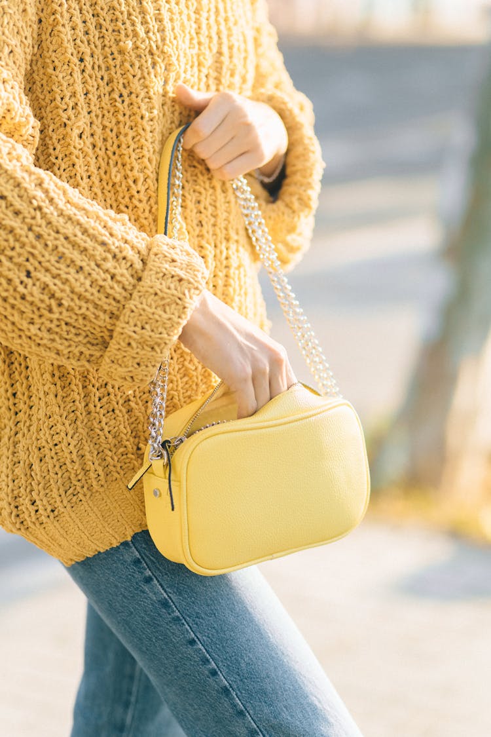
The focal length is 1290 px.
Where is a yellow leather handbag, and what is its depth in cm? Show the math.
Pixel: (253, 454)
Edge pixels: (187, 127), (260, 558)
Apparent size = sqrt((260 - 187)**2 + (558 - 127)**2) = 437 px
True size ~ 42.0 cm
Distance = focal length * true size / apparent size = 1290 * 42.0 / 437 = 124.0 cm
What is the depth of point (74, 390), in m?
1.25
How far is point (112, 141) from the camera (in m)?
1.25
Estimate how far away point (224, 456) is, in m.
1.21
